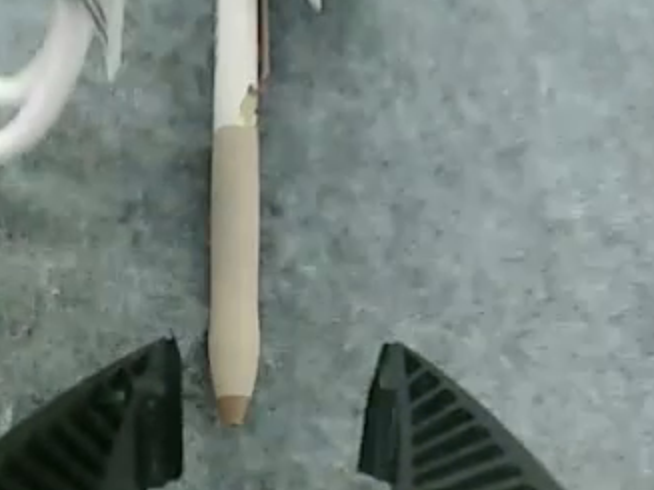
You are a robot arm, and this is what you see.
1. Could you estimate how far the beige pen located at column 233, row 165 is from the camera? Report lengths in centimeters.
20 centimeters
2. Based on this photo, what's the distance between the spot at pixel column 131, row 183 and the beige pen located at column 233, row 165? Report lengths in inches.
1 inch
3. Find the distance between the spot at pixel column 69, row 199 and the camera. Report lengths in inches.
8 inches
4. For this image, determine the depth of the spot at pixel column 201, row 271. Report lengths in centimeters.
20 centimeters
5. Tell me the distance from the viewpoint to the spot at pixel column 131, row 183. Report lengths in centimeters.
20 centimeters
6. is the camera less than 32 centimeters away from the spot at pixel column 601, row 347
Yes
